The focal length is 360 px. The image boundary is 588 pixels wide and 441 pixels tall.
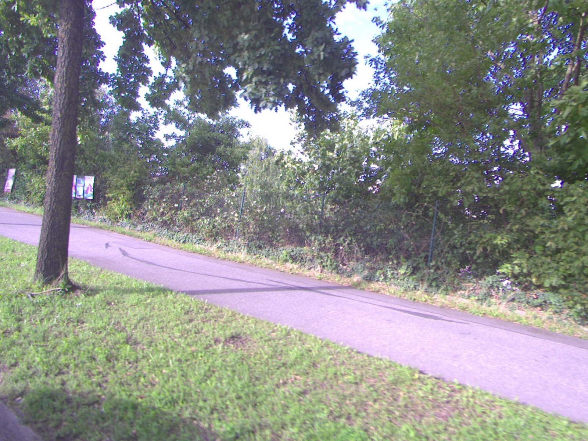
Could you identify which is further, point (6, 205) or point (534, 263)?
point (6, 205)

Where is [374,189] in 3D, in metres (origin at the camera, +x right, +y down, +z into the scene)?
(2.41, -0.88, 10.72)

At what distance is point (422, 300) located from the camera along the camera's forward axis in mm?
6698

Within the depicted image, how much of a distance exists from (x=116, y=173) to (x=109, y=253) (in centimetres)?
633

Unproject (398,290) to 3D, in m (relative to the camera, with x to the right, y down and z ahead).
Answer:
(2.11, 1.37, 7.16)

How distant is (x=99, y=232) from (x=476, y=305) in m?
11.6

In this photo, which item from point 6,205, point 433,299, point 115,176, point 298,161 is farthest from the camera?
point 6,205

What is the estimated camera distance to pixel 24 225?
12.2 m

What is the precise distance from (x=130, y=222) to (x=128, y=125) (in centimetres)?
421

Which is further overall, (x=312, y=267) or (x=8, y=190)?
(x=8, y=190)

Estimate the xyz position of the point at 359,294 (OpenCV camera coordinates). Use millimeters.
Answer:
(1258, 1355, 6839)

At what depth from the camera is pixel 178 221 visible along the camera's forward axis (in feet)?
38.0

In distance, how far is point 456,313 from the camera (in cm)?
597

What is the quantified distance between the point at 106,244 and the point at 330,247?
627cm

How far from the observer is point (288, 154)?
1186cm

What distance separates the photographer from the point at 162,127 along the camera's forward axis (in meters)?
15.6

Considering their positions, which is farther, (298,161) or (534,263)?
(298,161)

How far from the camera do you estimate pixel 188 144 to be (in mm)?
13917

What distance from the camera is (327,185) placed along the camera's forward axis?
11.5 metres

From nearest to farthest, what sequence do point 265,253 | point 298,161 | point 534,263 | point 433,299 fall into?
point 534,263 < point 433,299 < point 265,253 < point 298,161

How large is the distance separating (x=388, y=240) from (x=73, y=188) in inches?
238

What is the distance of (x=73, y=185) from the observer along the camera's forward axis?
523 cm

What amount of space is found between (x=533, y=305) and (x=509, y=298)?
374 millimetres
